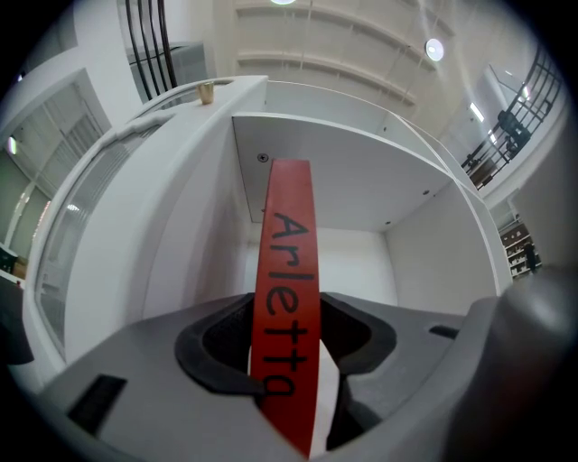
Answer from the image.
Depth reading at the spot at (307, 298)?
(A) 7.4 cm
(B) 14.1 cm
A
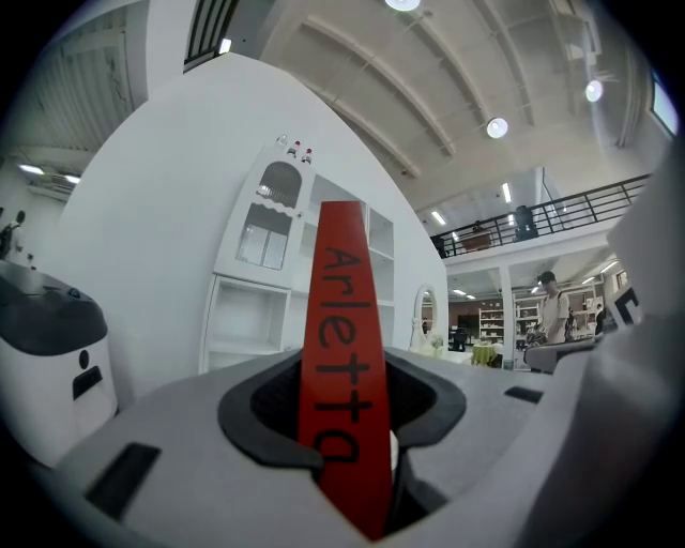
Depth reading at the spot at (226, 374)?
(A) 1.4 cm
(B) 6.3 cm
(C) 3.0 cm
B
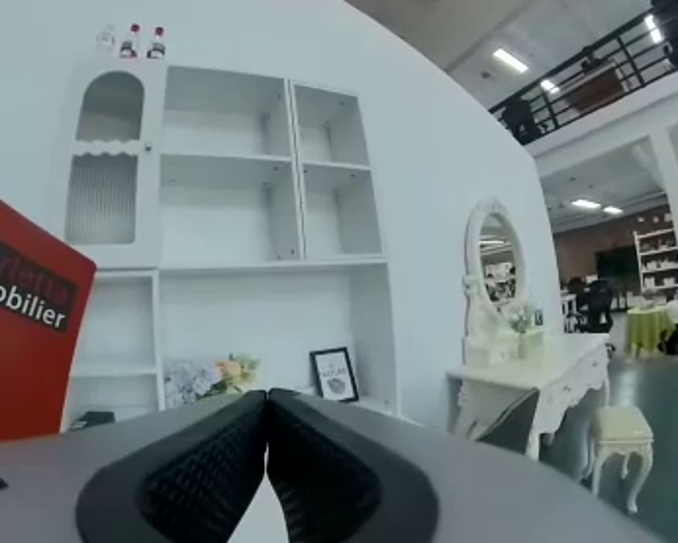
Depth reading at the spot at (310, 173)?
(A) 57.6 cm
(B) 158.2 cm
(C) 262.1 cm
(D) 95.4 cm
D
